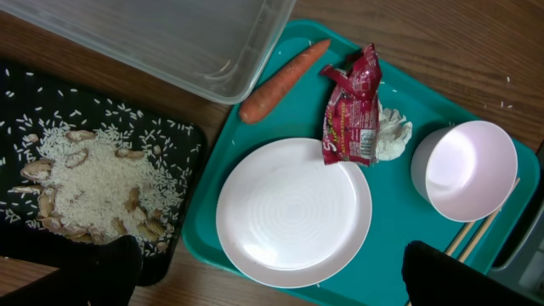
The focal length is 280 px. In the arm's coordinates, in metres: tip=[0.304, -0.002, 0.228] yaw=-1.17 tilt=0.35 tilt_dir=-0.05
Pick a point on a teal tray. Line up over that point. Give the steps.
Teal tray: pixel (367, 284)
Where the gripper would land: (240, 153)
Gap right in the picture ~ 0.173 m
Gap up in the picture ~ -0.186 m
Picture right, in the arm's axes = (cos(yaw), sin(yaw)) = (cos(-1.17), sin(-1.17)) = (0.390, -0.921)
Picture up, in the arm's axes = (-sin(yaw), cos(yaw)) = (0.921, 0.390)
Move = gap right * picture right + gap up * picture up = 0.173 * (0.390, -0.921) + (-0.186) * (0.921, 0.390) = (-0.104, -0.232) m
Goal = tip + move = (0.304, -0.002) + (-0.104, -0.232) = (0.200, -0.234) m
Distance to move = sqrt((-0.104)**2 + (-0.232)**2) = 0.254 m
Lined up to begin with (within 0.02 m)? 0.254 >= 0.02, so no
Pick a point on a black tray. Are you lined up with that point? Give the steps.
Black tray: pixel (31, 245)
Where the gripper would land: (240, 153)
Gap right in the picture ~ -0.231 m
Gap up in the picture ~ -0.097 m
Picture right, in the arm's axes = (cos(yaw), sin(yaw)) = (cos(-1.17), sin(-1.17)) = (0.390, -0.921)
Picture up, in the arm's axes = (-sin(yaw), cos(yaw)) = (0.921, 0.390)
Move = gap right * picture right + gap up * picture up = -0.231 * (0.390, -0.921) + (-0.097) * (0.921, 0.390) = (-0.179, 0.175) m
Goal = tip + move = (0.304, -0.002) + (-0.179, 0.175) = (0.125, 0.173) m
Distance to move = sqrt((-0.179)**2 + 0.175**2) = 0.250 m
Lined up (within 0.02 m)? 0.250 >= 0.02, so no
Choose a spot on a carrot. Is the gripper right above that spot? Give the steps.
Carrot: pixel (265, 98)
Where the gripper would land: (240, 153)
Gap right in the picture ~ 0.026 m
Gap up in the picture ~ 0.063 m
Picture right, in the arm's axes = (cos(yaw), sin(yaw)) = (cos(-1.17), sin(-1.17)) = (0.390, -0.921)
Picture up, in the arm's axes = (-sin(yaw), cos(yaw)) = (0.921, 0.390)
Move = gap right * picture right + gap up * picture up = 0.026 * (0.390, -0.921) + 0.063 * (0.921, 0.390) = (0.068, 0.001) m
Goal = tip + move = (0.304, -0.002) + (0.068, 0.001) = (0.372, -0.001) m
Distance to move = sqrt(0.068**2 + 0.001**2) = 0.068 m
Lined up (within 0.02 m)? 0.068 >= 0.02, so no
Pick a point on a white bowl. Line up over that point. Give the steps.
White bowl: pixel (465, 156)
Where the gripper would land: (240, 153)
Gap right in the picture ~ 0.295 m
Gap up in the picture ~ -0.008 m
Picture right, in the arm's axes = (cos(yaw), sin(yaw)) = (cos(-1.17), sin(-1.17)) = (0.390, -0.921)
Picture up, in the arm's axes = (-sin(yaw), cos(yaw)) = (0.921, 0.390)
Move = gap right * picture right + gap up * picture up = 0.295 * (0.390, -0.921) + (-0.008) * (0.921, 0.390) = (0.108, -0.275) m
Goal = tip + move = (0.304, -0.002) + (0.108, -0.275) = (0.412, -0.277) m
Distance to move = sqrt(0.108**2 + (-0.275)**2) = 0.295 m
Lined up to begin with (within 0.02 m)? 0.295 >= 0.02, so no
